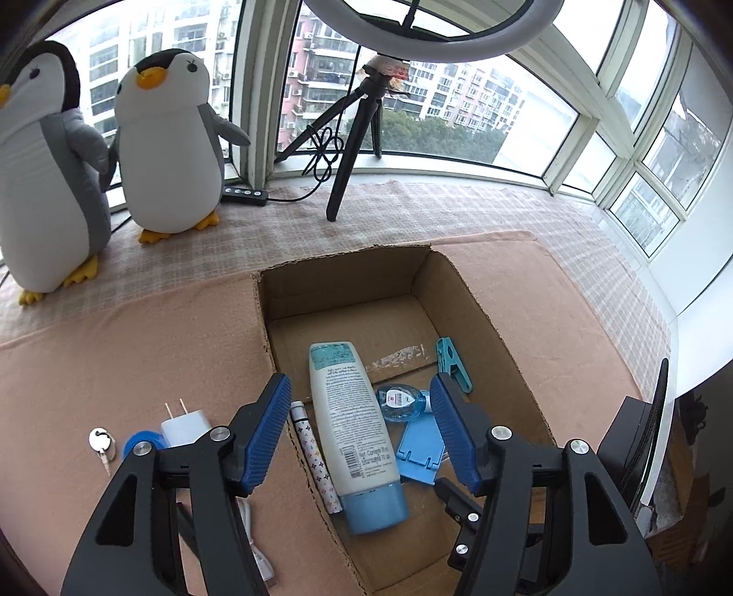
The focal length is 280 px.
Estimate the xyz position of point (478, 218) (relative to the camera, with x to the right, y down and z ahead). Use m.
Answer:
(0.204, -0.149, 0.444)

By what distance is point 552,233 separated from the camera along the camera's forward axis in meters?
0.526

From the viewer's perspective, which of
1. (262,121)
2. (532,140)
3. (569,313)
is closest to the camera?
(262,121)

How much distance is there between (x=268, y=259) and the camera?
28.0 cm

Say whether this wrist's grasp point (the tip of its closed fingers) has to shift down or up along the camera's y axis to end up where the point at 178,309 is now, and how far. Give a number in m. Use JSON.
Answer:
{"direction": "up", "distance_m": 0.030}

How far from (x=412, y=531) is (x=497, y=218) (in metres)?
0.502

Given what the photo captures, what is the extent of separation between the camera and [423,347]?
251 millimetres

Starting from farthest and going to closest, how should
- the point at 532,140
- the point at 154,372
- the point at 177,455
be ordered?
the point at 532,140 → the point at 154,372 → the point at 177,455

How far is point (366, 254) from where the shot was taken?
0.224 meters

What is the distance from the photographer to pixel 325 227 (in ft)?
1.078

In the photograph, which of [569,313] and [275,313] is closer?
[275,313]

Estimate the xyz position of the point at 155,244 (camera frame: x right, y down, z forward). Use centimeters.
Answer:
(-23.6, -6.9, 25.5)

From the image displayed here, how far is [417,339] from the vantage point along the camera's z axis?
0.255 metres

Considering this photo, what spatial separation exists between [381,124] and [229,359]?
36.4cm

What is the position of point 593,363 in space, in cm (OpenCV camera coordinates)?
(34.9, 8.9, 31.1)

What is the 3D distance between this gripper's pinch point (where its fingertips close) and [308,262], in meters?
0.105

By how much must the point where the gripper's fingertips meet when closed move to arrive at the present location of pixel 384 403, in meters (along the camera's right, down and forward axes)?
(0.017, 0.037, 0.067)

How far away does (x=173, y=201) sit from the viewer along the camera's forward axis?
23.2cm

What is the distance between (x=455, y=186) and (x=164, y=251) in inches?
19.78

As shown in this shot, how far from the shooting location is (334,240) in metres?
0.319

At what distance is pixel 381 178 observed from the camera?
1.432 ft

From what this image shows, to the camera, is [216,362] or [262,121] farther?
[262,121]

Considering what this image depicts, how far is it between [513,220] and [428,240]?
265 millimetres

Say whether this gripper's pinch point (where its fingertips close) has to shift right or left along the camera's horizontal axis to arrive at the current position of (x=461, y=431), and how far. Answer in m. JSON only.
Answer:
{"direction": "right", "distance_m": 0.031}

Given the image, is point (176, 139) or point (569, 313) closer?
point (176, 139)

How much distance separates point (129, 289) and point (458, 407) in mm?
301

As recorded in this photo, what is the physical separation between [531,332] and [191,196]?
425 millimetres
